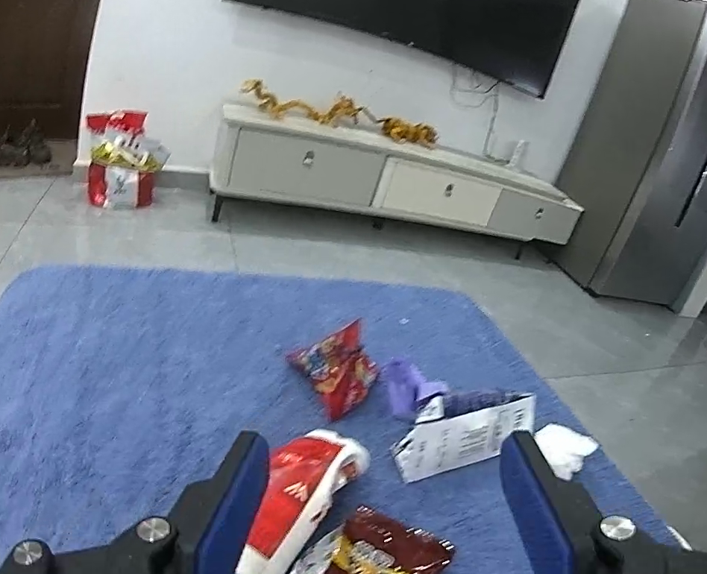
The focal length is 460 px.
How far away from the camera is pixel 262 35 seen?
5.218 ft

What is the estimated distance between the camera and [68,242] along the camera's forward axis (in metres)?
1.311

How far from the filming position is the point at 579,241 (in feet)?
7.424

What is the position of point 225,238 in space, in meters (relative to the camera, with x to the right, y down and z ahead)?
(-0.462, -0.179, 1.608)

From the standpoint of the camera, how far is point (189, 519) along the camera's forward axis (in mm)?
77

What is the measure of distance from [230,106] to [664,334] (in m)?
2.441

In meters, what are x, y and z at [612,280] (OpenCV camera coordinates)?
(1.359, -0.052, 2.140)

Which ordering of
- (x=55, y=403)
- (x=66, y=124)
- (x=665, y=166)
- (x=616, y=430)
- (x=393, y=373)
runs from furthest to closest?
(x=66, y=124) → (x=665, y=166) → (x=616, y=430) → (x=393, y=373) → (x=55, y=403)

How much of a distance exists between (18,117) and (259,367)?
2.453 metres

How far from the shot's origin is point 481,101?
6.652 feet

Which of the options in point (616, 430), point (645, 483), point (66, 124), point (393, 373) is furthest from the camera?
point (66, 124)

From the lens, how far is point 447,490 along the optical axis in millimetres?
330

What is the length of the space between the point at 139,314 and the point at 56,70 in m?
2.253

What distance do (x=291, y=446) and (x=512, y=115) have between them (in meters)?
2.243

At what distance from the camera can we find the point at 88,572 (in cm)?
6.3

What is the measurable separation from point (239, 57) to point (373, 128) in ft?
2.110

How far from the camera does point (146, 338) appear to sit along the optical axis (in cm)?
38.4

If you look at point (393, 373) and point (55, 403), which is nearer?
point (55, 403)

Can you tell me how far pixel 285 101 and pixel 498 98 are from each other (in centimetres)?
103.9

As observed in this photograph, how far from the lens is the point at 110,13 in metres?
1.349

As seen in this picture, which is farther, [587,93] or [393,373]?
[587,93]

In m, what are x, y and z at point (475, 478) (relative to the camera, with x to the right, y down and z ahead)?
(0.100, 0.158, 0.345)

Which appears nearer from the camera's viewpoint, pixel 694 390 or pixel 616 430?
pixel 616 430
